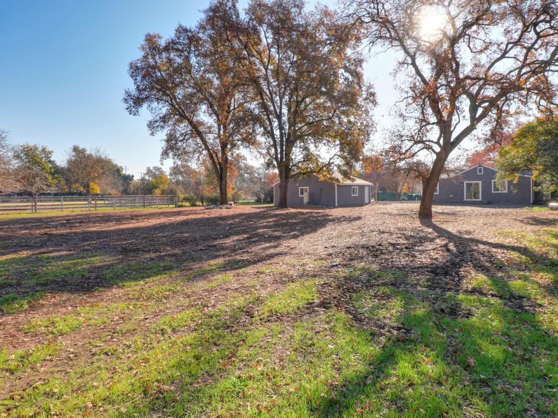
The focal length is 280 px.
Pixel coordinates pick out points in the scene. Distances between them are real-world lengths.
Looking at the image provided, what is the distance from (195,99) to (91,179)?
30133mm

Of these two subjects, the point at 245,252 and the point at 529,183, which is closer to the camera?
the point at 245,252

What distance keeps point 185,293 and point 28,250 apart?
7453 mm

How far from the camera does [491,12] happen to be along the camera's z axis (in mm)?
12218

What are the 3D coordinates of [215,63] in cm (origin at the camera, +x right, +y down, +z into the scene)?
(-474, -1108, 2147)

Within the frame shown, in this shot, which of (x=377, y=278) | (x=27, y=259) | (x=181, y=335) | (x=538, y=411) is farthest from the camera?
(x=27, y=259)

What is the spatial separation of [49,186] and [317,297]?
57354 millimetres

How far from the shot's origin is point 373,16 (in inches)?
562

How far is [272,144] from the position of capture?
77.7 ft

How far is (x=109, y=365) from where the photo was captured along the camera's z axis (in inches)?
133

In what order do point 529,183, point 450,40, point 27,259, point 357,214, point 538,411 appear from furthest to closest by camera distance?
point 529,183 > point 357,214 > point 450,40 > point 27,259 > point 538,411

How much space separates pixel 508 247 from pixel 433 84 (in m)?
9.22

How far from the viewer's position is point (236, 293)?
5385 millimetres

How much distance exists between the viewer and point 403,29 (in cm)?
1397

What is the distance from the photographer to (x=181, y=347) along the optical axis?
11.9ft

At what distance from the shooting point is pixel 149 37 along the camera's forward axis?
23.1 m

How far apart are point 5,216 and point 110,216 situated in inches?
287

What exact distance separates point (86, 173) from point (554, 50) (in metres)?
52.2

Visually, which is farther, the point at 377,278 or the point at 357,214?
the point at 357,214

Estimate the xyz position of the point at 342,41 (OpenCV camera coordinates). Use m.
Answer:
(3.72, -9.65, 15.84)

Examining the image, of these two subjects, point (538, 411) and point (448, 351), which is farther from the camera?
point (448, 351)

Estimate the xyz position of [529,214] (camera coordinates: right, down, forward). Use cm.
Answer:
(1464, 35, 1547)

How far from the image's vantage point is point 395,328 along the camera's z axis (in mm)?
3815
